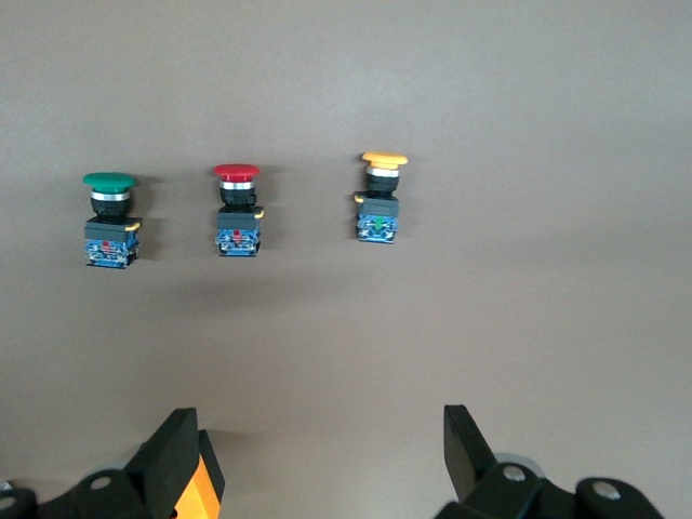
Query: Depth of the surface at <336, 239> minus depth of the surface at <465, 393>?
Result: About -2.5 inches.
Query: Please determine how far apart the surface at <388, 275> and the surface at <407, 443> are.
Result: Close to 8.1 inches.
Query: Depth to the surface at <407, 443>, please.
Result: 18.7 inches from the camera.
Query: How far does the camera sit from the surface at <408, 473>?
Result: 19.2 inches or so.
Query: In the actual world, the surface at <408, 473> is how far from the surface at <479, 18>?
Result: My estimate is 18.7 inches.
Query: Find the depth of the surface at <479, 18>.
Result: Close to 14.0 inches.
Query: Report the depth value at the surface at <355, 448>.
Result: Maybe 18.5 inches.
